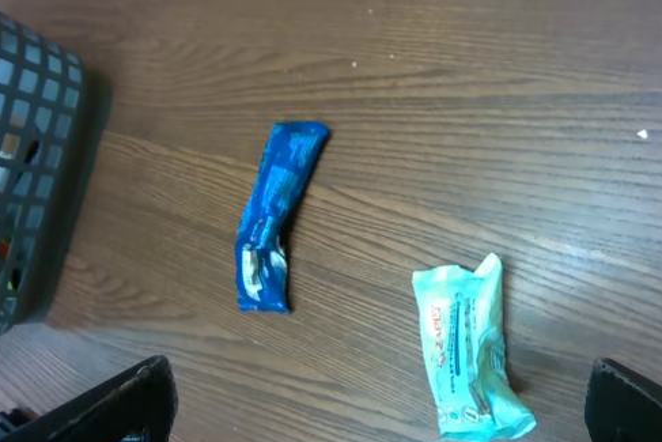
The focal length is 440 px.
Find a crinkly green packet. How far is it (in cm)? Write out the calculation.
Location: (483, 414)
Endpoints: (452, 265), (490, 439)
Span in pixels = √((490 − 452)² + (439 − 265)²) = 178 px
Real span ≈ 12.2 cm
Distance from the camera = focal length × real span / span in pixels = 440 × 12.2 / 178 = 30.2 cm
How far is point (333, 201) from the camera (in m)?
0.403
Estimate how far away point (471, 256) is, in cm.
34.6
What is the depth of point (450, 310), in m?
0.319
